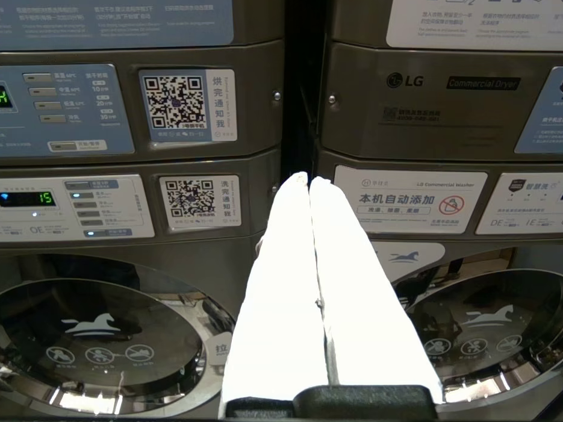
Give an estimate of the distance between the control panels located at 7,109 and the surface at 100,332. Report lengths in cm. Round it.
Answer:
44
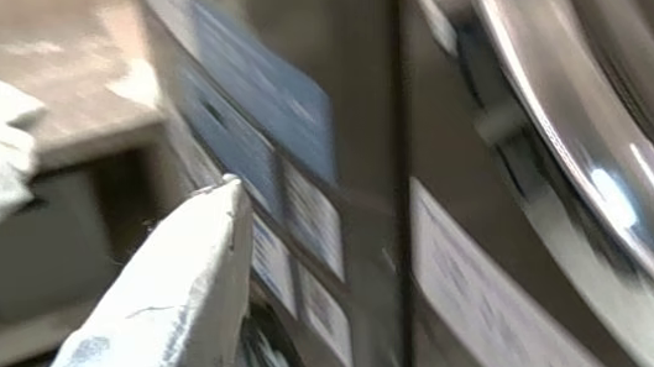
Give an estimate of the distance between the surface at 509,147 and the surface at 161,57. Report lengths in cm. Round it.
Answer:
73
